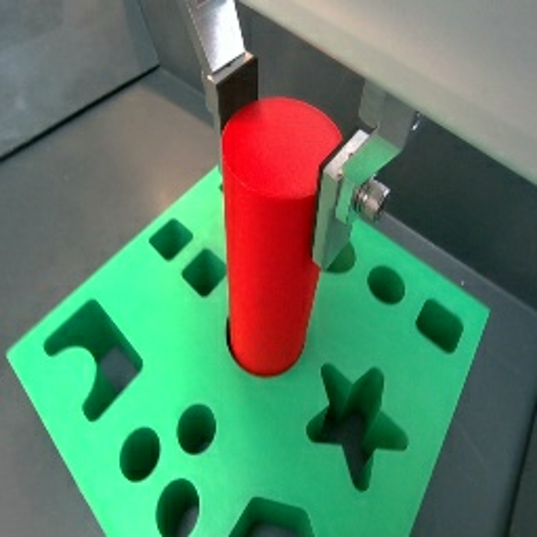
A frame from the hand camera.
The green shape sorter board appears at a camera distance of 199mm.
